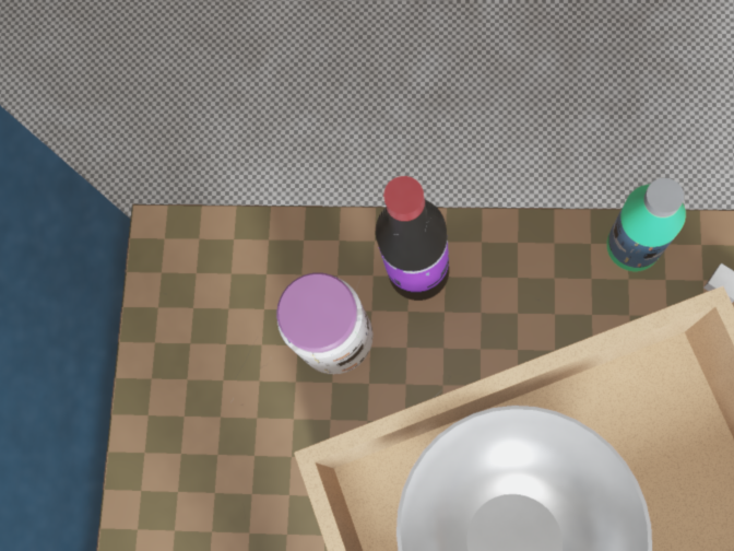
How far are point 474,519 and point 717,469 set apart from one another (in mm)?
239

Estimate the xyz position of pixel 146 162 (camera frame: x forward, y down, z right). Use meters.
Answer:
(1.849, -0.217, -0.421)

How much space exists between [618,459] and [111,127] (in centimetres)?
139.2

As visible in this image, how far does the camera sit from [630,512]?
751mm

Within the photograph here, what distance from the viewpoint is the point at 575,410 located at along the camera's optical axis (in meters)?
0.88

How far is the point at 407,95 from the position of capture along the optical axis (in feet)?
6.00

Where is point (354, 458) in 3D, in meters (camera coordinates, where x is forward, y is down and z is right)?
(0.875, 0.167, -0.011)

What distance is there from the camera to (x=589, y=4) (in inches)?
72.29

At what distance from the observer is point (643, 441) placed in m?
0.87

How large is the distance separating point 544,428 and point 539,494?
0.06 metres

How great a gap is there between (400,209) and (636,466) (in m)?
0.35

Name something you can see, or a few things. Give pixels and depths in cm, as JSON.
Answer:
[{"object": "bottle", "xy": [647, 224], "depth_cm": 79.8}, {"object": "block", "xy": [726, 280], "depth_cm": 88.2}, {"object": "jar", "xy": [324, 323], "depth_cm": 80.3}]

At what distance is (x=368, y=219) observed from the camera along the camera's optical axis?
952mm

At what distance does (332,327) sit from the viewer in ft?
2.63

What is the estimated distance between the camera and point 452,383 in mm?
904
